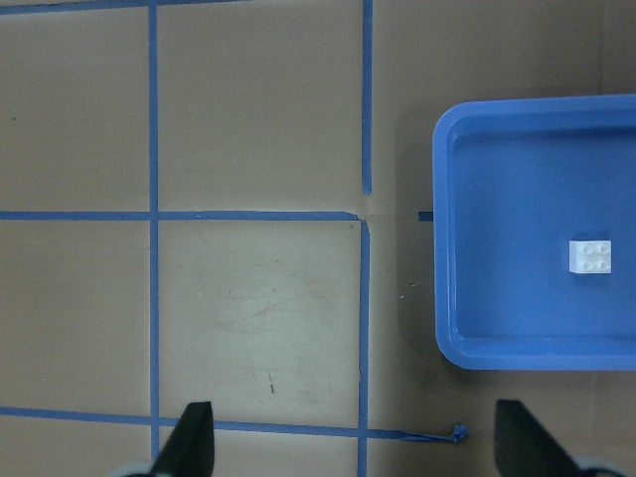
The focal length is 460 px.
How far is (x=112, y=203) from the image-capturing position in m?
0.534

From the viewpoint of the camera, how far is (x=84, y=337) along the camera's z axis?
1.780ft

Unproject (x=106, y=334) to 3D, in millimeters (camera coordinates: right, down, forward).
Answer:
(-250, 110, 539)

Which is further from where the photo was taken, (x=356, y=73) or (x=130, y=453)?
(x=130, y=453)

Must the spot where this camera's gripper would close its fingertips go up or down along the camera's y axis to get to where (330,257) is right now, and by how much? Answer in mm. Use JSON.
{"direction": "up", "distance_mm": 38}

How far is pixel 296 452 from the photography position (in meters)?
0.518

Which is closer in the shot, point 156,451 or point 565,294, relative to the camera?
point 565,294

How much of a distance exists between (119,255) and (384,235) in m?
0.304

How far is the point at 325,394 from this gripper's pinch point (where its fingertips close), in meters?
0.369

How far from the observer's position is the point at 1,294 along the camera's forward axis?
0.553m

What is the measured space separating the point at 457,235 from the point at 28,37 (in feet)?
1.784

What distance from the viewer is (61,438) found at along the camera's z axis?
0.550 meters

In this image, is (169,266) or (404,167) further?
(169,266)

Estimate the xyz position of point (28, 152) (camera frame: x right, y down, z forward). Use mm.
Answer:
(-346, -104, 543)

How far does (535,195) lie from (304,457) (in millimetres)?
379

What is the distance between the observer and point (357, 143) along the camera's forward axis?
49.9cm

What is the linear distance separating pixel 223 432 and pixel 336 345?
0.547 ft

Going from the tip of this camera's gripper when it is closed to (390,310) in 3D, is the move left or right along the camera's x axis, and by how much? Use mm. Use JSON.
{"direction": "right", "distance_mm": 63}

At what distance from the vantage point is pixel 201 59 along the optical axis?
516mm

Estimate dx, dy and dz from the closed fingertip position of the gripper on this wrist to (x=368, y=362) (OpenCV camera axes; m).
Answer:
(0.040, 0.076, 0.345)

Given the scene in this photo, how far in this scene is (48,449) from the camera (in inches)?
21.77

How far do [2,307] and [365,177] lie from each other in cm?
46.0

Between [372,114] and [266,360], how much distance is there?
29.5 centimetres

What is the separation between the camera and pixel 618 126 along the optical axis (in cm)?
46.4

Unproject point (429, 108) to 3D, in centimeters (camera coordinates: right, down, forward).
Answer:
(11.6, -14.0, 48.9)
